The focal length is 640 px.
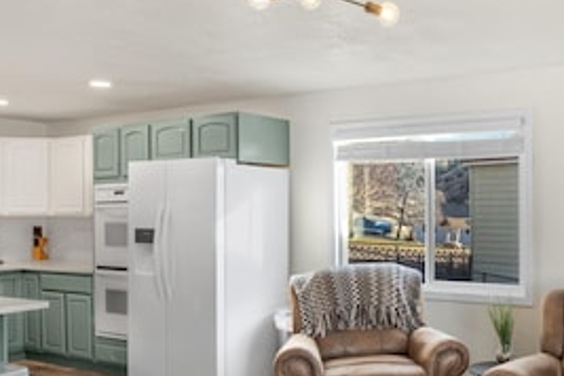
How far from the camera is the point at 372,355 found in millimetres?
3943

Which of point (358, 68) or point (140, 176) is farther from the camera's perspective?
point (140, 176)

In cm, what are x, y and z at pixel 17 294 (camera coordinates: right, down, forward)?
(-241, 101, 652)

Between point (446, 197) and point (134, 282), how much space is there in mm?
2523

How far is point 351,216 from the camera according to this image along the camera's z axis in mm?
5078

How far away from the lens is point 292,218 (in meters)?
5.31

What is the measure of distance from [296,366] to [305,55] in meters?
1.86

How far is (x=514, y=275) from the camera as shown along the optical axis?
13.9 feet

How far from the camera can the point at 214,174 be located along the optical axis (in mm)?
4728

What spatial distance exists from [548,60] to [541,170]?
0.72m

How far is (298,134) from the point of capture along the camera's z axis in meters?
5.29

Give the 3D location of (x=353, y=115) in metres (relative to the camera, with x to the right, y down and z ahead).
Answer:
(0.58, -0.57, 4.95)

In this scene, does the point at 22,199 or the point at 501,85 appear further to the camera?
the point at 22,199

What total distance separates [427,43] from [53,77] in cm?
275

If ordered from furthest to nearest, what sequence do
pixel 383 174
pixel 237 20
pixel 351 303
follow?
pixel 383 174 > pixel 351 303 > pixel 237 20

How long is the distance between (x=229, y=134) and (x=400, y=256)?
160 centimetres

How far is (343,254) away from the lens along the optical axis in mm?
5020

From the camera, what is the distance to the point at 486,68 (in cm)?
412

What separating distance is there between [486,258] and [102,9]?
2903mm

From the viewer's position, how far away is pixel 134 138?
18.4 ft

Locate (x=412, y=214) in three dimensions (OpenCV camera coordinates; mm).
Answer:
(1019, 203, 4805)

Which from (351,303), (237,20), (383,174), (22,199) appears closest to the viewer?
(237,20)

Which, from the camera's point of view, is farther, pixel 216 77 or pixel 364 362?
pixel 216 77
